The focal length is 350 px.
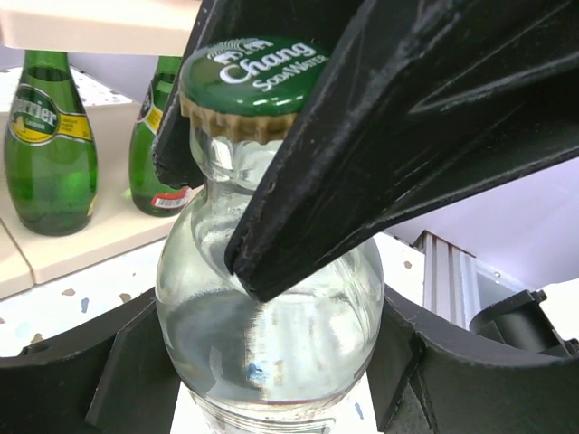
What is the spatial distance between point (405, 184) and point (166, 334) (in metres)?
0.068

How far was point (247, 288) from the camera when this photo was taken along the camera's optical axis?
6.5cm

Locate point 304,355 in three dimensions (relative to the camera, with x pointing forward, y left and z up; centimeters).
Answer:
(7.8, -0.2, -3.0)

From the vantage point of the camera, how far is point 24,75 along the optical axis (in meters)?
0.252

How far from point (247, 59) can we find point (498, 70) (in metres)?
0.041

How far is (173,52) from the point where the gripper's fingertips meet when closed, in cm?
20.0

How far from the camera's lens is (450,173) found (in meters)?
0.064

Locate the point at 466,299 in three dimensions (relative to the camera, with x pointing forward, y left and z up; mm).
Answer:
(517, -252, -118)

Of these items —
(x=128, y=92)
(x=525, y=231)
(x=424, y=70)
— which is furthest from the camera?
(x=128, y=92)

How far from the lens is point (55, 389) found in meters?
0.058

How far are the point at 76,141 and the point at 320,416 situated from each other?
0.289m

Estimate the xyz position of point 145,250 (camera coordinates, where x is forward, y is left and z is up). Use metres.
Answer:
(0.384, 0.164, -0.033)

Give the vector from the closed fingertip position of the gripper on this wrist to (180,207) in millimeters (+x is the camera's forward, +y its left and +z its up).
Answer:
(250, 121, 38)

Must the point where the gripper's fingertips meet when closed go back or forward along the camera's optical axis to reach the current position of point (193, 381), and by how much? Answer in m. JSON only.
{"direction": "back", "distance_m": 0.065}

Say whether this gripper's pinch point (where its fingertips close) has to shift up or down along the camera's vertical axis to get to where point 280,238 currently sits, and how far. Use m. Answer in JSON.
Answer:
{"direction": "up", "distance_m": 0.021}

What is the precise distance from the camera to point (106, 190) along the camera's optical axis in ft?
1.286

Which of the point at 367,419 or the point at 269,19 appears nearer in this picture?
the point at 269,19

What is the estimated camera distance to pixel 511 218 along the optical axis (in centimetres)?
55.5

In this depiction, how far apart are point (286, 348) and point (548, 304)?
11.73 inches

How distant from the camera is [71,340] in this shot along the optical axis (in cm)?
7.8

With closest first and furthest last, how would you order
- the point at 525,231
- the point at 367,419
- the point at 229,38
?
the point at 229,38 → the point at 367,419 → the point at 525,231

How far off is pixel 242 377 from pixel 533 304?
11.96 inches

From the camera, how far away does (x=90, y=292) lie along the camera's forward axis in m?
0.328

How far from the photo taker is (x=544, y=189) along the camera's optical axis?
518 millimetres

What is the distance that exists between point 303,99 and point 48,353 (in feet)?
0.227

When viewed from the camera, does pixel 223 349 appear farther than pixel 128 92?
No
